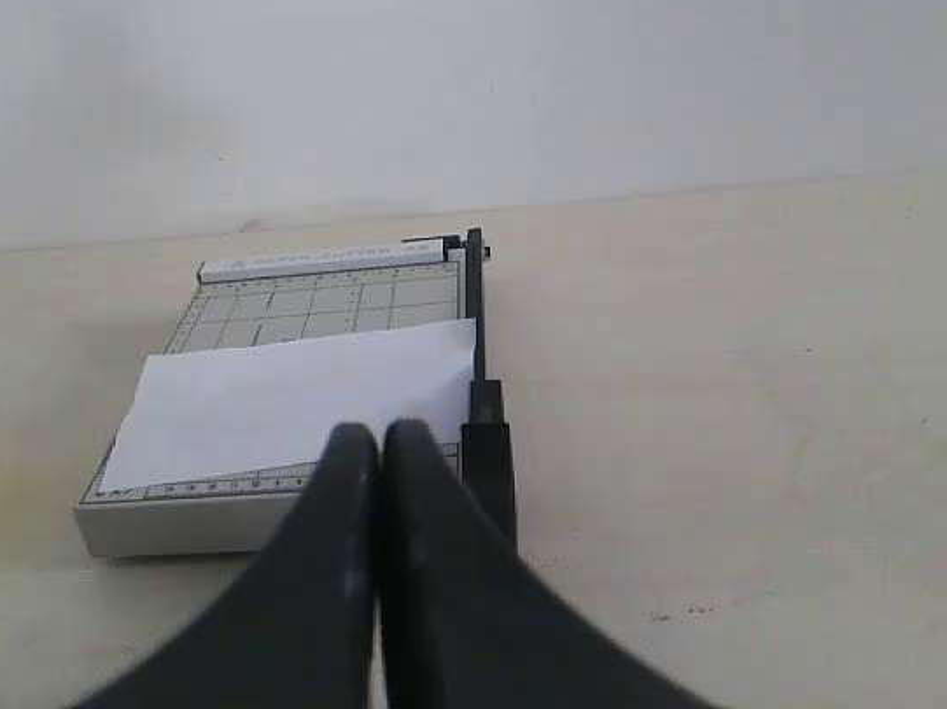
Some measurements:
Please state the horizontal and vertical adjustment that aligns the gripper's axis with the grey gridded board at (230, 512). Round it. Tell me briefly.
Translate 3 in to the left and 7 in down.
How distant is the paper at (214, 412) from the gripper fingertips? Round it. Tell me briefly.
I'd put it at 13 in.
fingertips to the grey gridded board, forward component along the gripper's pointing direction only? Round it. Tell me briefly.
Looks like 9 in.
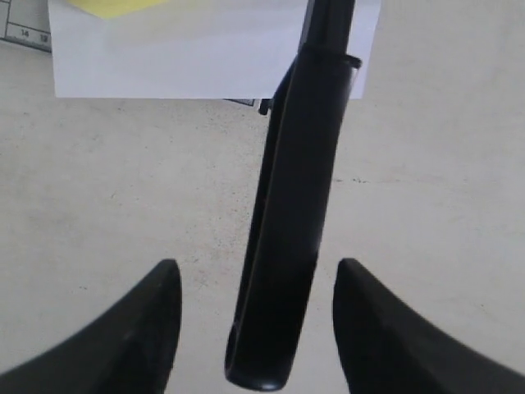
How distant is the paper at (177, 48) from the gripper fingertips? Round it. Tell me briefly.
I'd put it at 6 in.
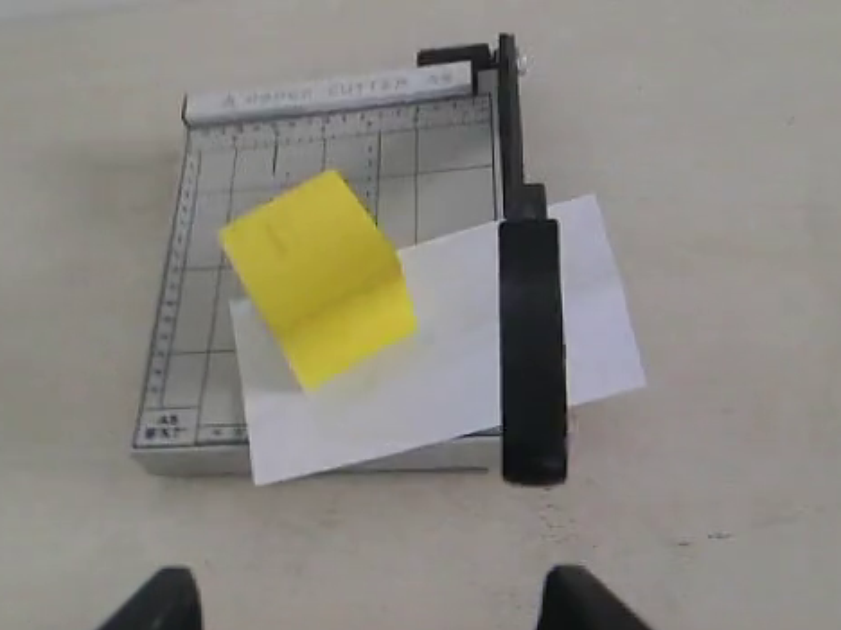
How distant is the paper at (318, 270) from the gripper fingertips? Round it. Tell me briefly.
I'd put it at 10 in.
